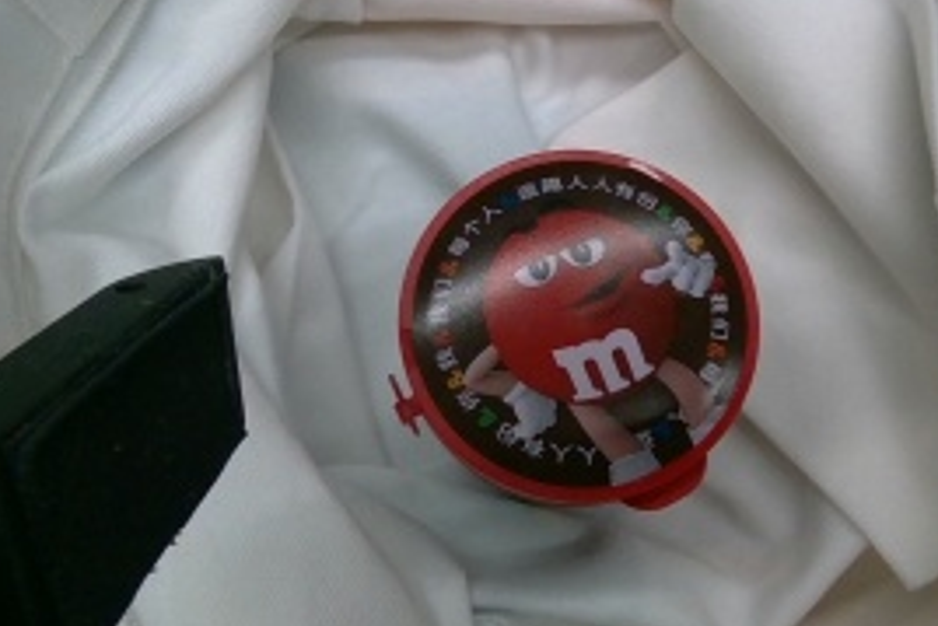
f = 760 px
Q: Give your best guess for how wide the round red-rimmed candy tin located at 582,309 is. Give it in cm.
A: 6.4 centimeters.
